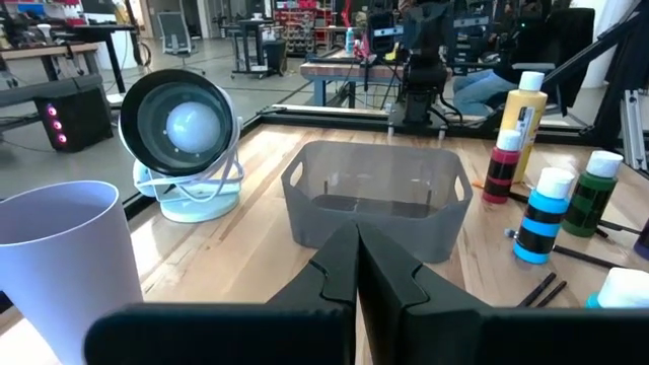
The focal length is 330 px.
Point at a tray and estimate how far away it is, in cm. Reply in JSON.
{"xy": [377, 203], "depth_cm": 46.4}
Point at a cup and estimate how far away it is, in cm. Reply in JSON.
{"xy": [62, 258], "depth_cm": 18.6}
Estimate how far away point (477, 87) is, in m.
1.611
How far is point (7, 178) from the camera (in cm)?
252.6
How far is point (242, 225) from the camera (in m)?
0.415
